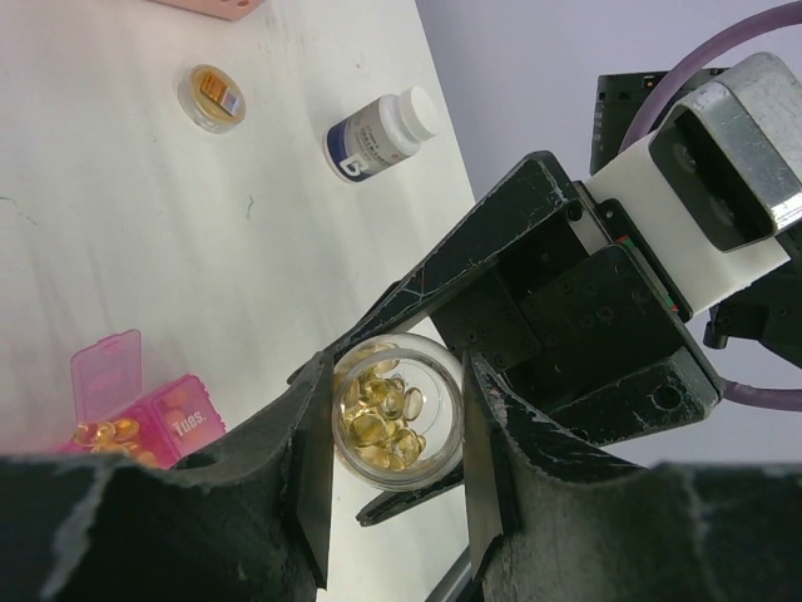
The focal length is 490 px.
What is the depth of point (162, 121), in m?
0.28
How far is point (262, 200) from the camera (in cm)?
33.0
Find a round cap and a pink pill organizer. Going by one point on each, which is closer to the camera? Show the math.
Round cap: at (419, 113), depth ≈ 36.2 cm
Pink pill organizer: at (177, 417), depth ≈ 22.4 cm
Comparison: 22.4 < 36.2
Answer: pink pill organizer
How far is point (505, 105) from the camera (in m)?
0.65
